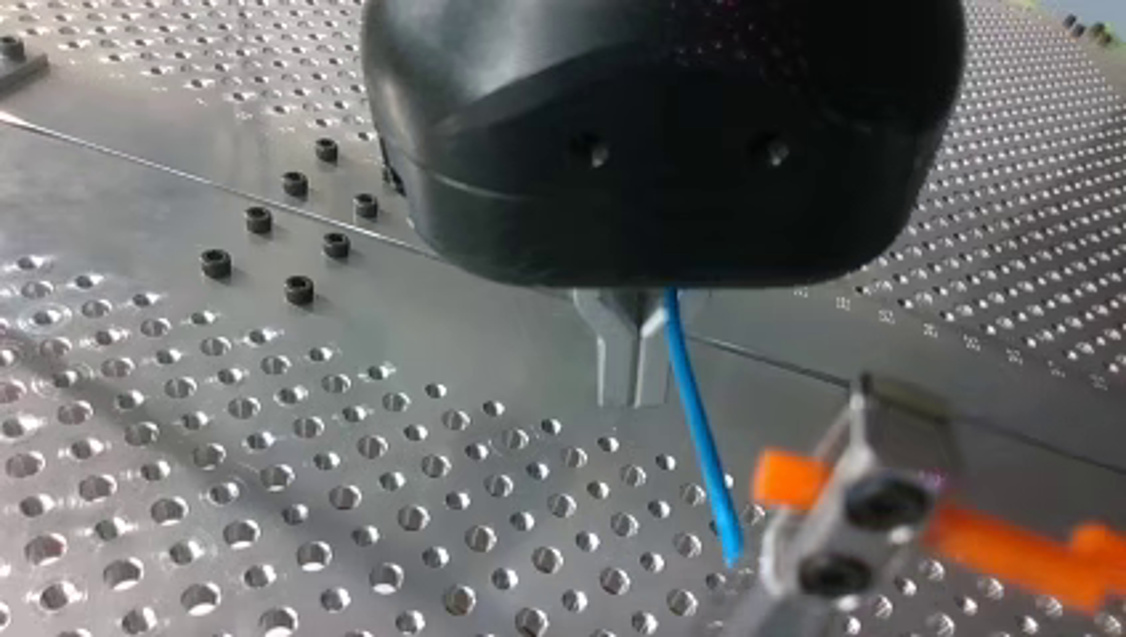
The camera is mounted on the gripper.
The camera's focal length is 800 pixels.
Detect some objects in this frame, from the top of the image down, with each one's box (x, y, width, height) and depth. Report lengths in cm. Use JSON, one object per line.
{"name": "black socket head screw", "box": [313, 138, 27, 24], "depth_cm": 35.0}
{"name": "black socket head screw", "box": [282, 173, 26, 23], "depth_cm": 32.8}
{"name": "black socket head screw", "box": [353, 194, 27, 26], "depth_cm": 32.7}
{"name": "black socket head screw", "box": [244, 207, 30, 27], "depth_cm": 30.5}
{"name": "black socket head screw", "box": [324, 234, 27, 26], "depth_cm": 30.4}
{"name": "black socket head screw", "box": [199, 249, 32, 30], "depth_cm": 28.2}
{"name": "black socket head screw", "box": [284, 276, 32, 29], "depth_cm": 28.1}

